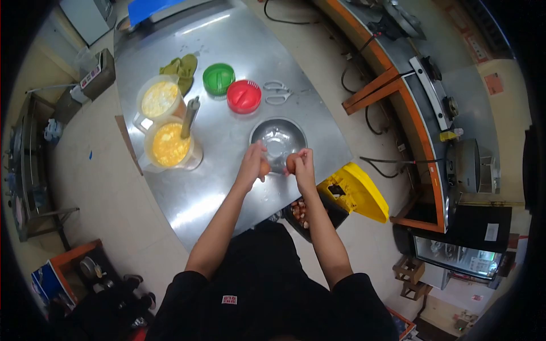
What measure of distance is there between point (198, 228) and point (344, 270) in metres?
0.491

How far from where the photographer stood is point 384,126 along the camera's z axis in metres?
1.671

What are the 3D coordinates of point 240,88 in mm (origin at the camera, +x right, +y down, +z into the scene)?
(-106, -302, 603)

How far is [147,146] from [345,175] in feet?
3.149

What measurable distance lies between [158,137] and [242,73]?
1.405ft

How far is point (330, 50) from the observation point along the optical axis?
158.7 centimetres

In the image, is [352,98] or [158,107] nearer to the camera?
[158,107]

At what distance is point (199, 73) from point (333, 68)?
5.305ft

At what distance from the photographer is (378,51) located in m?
0.884

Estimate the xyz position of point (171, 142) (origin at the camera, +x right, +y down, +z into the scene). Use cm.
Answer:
(-25.3, -7.0, 40.1)

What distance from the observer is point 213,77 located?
1.924 ft

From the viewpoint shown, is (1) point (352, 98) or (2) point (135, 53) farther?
(1) point (352, 98)

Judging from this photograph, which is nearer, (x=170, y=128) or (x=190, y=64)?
(x=170, y=128)

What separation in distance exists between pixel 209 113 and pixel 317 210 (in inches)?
19.54

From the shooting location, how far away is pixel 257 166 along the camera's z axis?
1.438 feet

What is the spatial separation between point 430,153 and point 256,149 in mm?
1393

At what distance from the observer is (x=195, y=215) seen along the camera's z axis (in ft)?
1.845

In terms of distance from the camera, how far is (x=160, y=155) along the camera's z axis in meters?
0.391

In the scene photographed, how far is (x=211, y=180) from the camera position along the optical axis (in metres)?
0.587

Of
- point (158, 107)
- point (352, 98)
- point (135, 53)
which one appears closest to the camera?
point (158, 107)

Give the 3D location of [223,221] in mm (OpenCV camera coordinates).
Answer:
(-105, 119, 382)

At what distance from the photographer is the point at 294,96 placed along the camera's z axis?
0.661m

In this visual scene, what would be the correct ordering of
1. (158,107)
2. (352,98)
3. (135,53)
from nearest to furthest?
(158,107)
(135,53)
(352,98)
